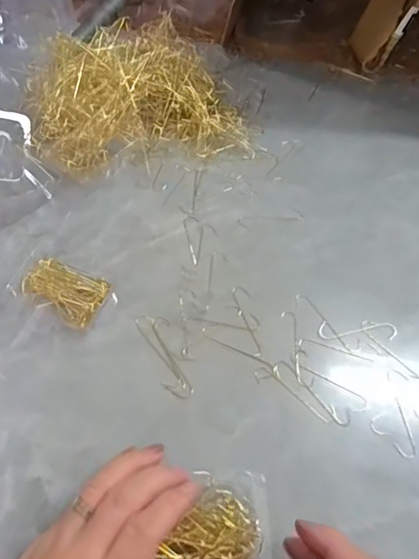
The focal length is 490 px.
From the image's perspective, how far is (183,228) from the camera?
0.463 meters

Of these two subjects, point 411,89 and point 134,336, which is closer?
point 134,336

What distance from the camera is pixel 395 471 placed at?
1.227 ft

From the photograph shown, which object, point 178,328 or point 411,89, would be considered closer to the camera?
point 178,328

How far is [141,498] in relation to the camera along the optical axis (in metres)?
0.290

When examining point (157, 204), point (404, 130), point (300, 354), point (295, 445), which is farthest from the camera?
point (404, 130)

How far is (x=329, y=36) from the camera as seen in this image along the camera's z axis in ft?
2.184

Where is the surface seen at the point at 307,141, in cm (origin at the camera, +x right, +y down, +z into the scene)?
(10.7, -15.6, 54.7)

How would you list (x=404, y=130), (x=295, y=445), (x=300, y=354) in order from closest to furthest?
(x=295, y=445)
(x=300, y=354)
(x=404, y=130)

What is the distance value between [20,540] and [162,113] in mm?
398

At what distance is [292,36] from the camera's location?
2.162ft

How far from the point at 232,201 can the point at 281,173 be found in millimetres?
67

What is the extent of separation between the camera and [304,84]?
60.7 cm

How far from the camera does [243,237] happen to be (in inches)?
18.31

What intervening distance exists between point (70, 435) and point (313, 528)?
166mm

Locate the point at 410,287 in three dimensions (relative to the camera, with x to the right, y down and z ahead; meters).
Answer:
(0.173, 0.002, 0.458)

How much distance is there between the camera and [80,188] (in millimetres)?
462

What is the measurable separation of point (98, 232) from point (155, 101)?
0.540 feet

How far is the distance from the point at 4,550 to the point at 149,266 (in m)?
0.227

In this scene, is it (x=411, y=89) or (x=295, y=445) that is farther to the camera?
(x=411, y=89)

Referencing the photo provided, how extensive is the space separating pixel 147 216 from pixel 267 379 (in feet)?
0.602

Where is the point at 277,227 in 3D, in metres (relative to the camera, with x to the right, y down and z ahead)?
(0.062, -0.053, 0.476)

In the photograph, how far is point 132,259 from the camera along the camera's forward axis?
44.0 cm
